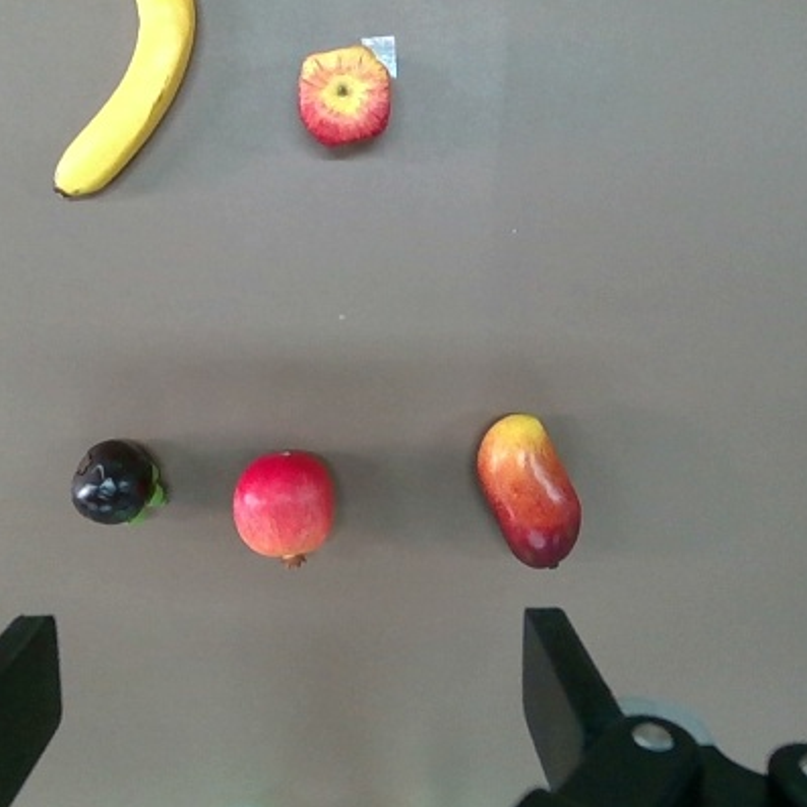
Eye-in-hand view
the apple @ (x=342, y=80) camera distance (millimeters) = 514
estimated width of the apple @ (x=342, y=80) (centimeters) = 5.9
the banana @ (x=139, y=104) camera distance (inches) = 21.4
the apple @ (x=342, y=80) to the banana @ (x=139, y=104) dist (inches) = 5.7
